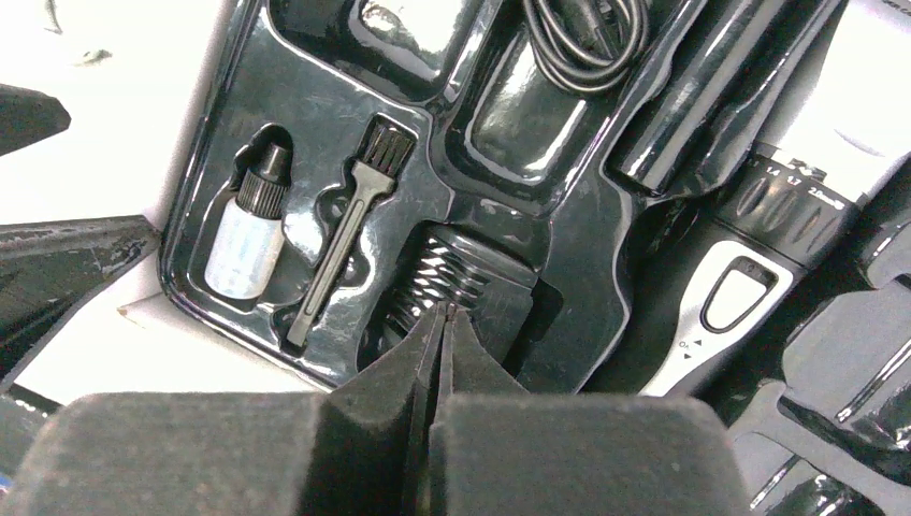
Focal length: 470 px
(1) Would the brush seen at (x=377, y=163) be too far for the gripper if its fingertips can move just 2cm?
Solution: Yes.
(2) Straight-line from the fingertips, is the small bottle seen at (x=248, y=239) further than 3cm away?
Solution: Yes.
